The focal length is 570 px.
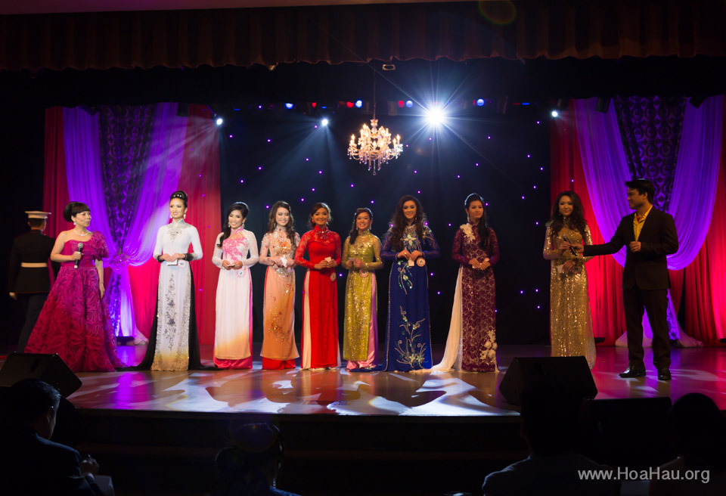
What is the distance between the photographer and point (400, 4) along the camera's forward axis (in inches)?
175

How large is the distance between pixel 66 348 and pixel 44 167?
12.4 feet

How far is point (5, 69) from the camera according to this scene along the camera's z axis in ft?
15.6

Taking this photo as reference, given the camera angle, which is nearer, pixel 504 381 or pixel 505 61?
pixel 504 381

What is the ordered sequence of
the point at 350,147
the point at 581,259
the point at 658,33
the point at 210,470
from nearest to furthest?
the point at 210,470, the point at 658,33, the point at 581,259, the point at 350,147

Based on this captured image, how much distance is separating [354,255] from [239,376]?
159 cm

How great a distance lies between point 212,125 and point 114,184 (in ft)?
5.17

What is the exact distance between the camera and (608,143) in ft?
24.9

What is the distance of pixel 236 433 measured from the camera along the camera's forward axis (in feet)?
5.00

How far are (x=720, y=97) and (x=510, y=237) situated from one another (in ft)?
10.4

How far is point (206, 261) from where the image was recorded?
8070 mm

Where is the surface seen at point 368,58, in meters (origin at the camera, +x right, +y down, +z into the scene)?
(0.04, -1.46, 4.37)

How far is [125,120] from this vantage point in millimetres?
7930

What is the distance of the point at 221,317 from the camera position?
572 centimetres

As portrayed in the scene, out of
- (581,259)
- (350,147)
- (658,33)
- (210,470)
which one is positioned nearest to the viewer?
(210,470)

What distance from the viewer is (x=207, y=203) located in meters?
8.10

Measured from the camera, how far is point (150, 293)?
797 cm

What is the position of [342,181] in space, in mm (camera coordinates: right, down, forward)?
(-289, -953, 8180)

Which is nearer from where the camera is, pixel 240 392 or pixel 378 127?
pixel 240 392

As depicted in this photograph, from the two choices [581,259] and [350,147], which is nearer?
[581,259]

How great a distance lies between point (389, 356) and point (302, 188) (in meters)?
3.53

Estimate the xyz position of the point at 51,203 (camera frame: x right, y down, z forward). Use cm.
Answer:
(-434, -62, 791)

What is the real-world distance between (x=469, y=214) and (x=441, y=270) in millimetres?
2474
